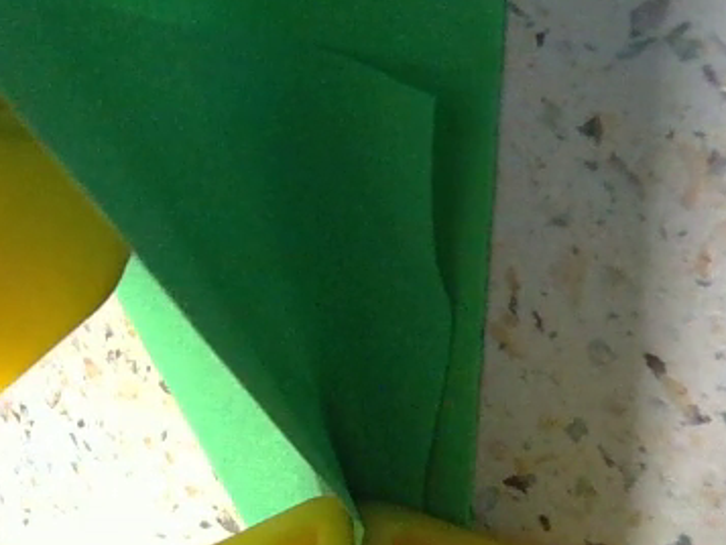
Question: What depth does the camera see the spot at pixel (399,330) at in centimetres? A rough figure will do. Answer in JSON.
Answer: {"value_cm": 8}

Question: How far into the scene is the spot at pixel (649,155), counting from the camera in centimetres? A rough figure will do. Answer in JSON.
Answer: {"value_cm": 6}

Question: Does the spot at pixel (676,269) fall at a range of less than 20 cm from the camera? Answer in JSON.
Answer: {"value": true}

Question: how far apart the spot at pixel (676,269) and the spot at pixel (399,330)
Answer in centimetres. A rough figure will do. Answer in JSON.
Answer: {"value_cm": 3}

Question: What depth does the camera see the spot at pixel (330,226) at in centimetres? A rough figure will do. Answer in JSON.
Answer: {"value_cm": 8}

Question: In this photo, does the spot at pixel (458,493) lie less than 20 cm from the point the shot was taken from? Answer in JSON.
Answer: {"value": true}

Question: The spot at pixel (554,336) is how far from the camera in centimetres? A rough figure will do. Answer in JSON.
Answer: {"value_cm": 7}

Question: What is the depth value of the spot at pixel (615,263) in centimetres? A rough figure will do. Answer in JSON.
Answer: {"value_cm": 7}

